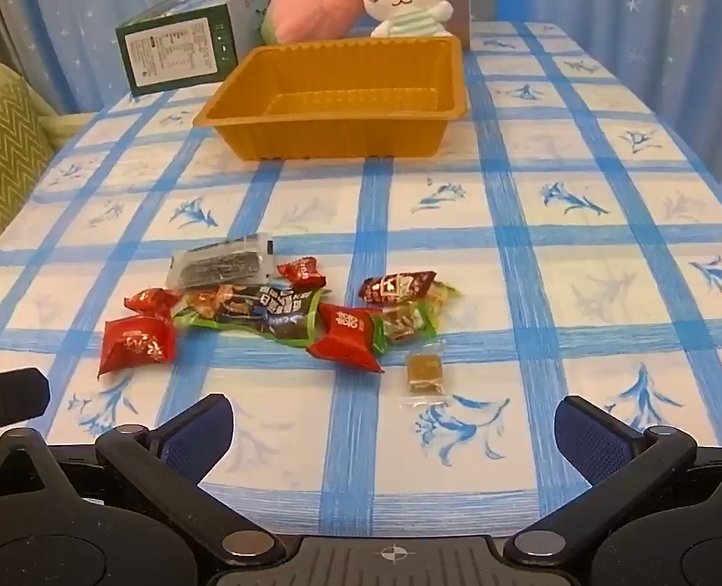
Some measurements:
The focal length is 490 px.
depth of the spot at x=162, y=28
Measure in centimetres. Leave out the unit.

65.3

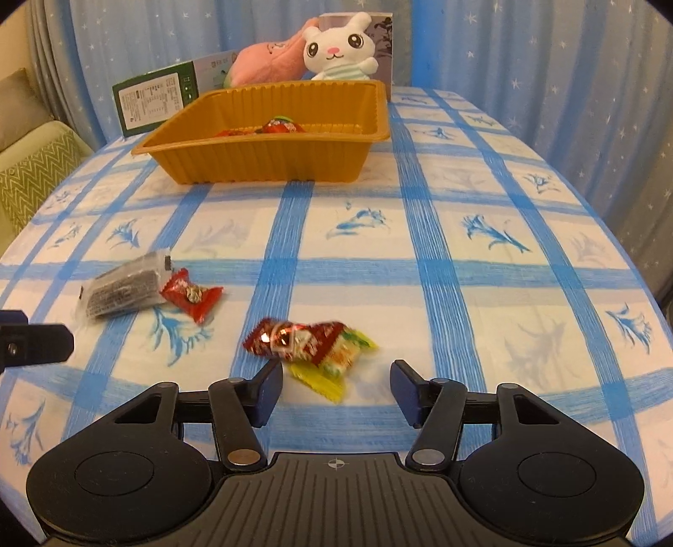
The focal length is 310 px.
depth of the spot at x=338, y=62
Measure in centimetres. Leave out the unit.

41.3

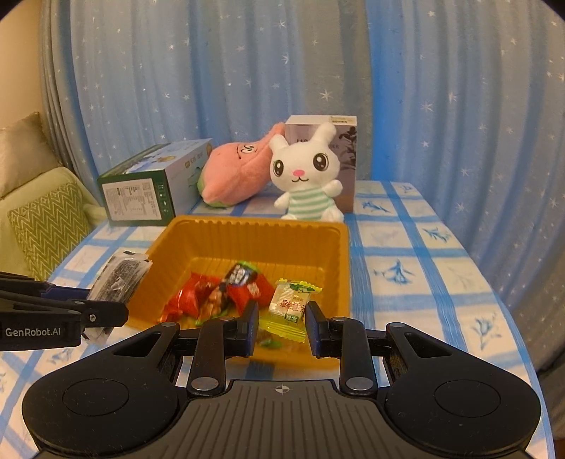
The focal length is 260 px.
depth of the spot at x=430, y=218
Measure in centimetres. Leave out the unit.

49.1

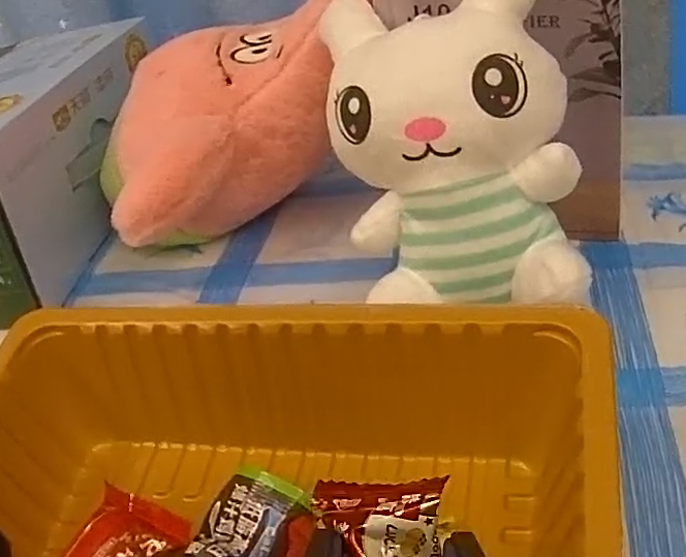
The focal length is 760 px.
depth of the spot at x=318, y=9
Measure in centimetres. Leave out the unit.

43.7

